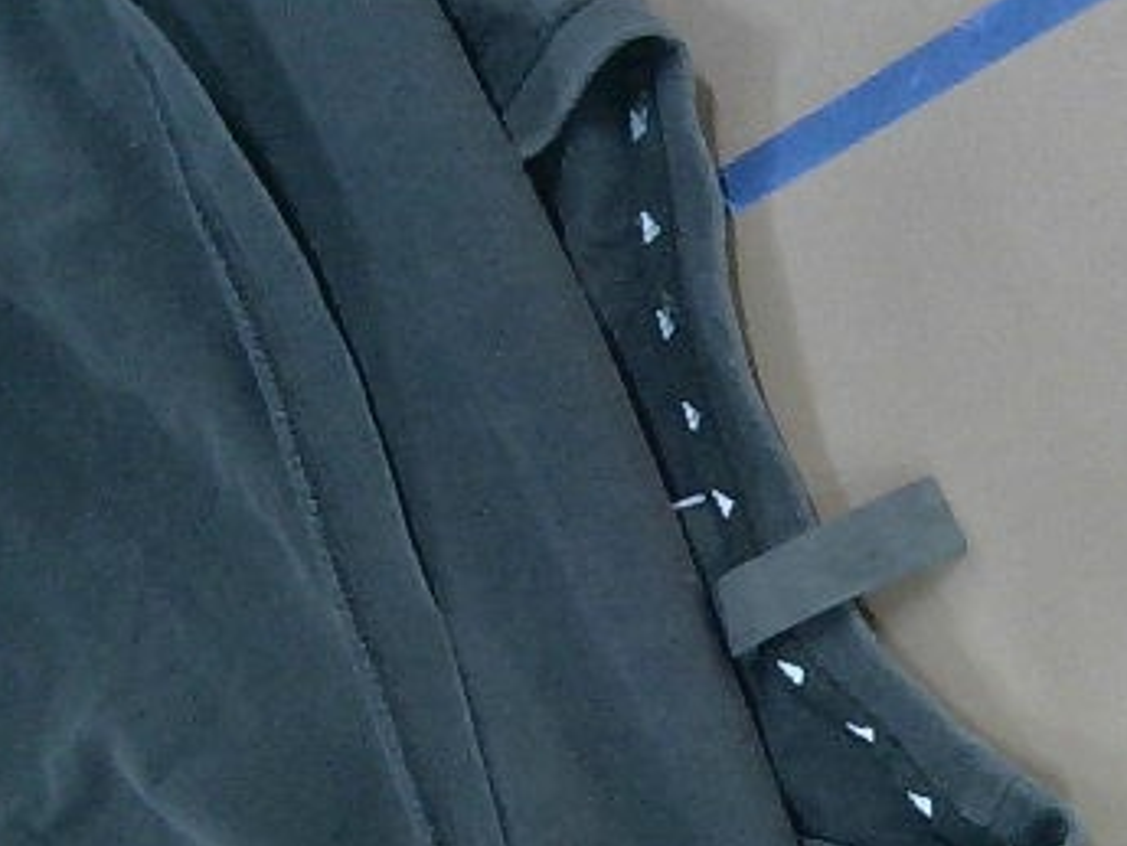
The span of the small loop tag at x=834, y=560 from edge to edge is 16 mm.
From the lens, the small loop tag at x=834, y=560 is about 303 mm away.
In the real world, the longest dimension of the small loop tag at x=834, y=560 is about 52 mm.
